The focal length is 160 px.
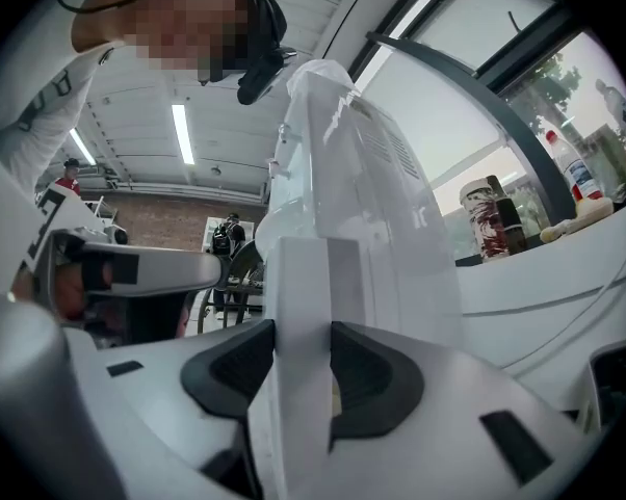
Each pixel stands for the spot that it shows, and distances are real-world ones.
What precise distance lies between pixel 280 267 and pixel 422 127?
1.026 m

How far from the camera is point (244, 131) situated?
82.88 inches

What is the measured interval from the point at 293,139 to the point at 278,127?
102.88 inches

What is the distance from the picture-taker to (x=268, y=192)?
349.6 cm

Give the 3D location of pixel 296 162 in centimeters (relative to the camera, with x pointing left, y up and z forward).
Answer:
(3.5, 19.6, 32.4)

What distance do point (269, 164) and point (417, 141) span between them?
0.811 metres

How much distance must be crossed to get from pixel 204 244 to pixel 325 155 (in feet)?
11.079

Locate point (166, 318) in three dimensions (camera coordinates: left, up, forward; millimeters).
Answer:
(120, -58, 94)

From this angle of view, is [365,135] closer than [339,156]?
No

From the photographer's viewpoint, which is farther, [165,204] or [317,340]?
[165,204]

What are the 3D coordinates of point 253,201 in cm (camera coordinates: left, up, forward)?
(142.2, 117.2, 350.6)

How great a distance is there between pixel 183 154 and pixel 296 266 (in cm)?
323.0

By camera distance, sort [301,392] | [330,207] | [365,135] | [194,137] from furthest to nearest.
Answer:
[194,137], [365,135], [330,207], [301,392]

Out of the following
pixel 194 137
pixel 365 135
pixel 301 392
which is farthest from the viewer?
pixel 194 137

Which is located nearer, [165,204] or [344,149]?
[344,149]

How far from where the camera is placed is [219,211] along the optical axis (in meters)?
3.294

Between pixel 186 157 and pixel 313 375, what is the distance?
3.306 metres

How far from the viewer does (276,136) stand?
230.2 cm

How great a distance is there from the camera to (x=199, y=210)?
10.126 ft

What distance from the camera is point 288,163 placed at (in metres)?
0.393

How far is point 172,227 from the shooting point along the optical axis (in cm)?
273.0

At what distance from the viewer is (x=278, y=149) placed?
38.8 cm

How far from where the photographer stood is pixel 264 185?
3.463 meters
